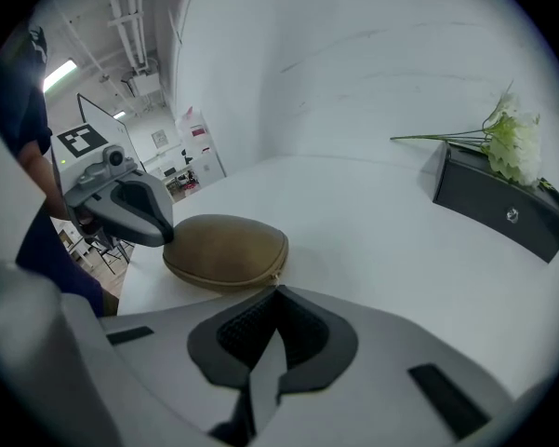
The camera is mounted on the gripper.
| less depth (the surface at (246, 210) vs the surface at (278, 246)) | the surface at (278, 246) |
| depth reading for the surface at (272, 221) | 22.8 cm |
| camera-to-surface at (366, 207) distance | 19.2 cm |
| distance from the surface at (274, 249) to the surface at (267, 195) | 20.5 cm |
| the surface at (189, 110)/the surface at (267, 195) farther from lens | the surface at (189, 110) |
